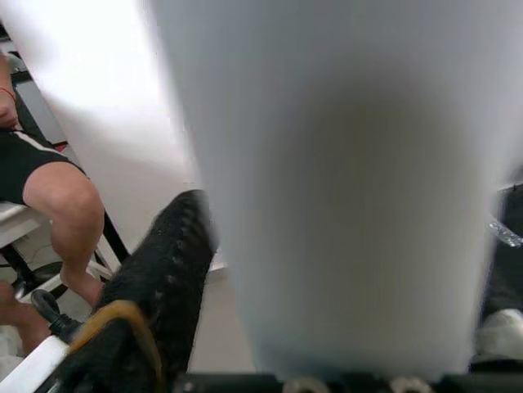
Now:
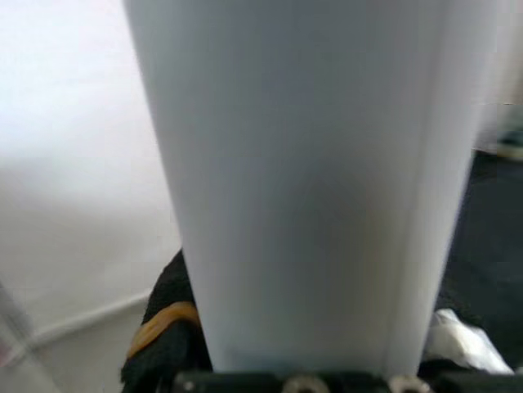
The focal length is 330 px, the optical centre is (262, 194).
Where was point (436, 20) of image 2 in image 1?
out of view
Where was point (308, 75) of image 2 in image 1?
out of view
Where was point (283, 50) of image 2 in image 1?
out of view
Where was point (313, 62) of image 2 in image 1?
out of view
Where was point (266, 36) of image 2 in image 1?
out of view
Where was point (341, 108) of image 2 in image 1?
out of view
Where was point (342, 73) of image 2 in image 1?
out of view
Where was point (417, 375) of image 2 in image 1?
on the gripper
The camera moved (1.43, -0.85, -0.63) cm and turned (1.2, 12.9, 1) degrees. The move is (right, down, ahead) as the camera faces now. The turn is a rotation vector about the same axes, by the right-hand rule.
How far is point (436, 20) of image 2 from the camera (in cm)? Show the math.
Match in image 1: out of view, so can't triangulate
Estimated depth ≈ 4.2 cm
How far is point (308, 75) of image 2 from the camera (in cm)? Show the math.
Match in image 1: out of view, so can't triangulate
Estimated depth ≈ 4.3 cm
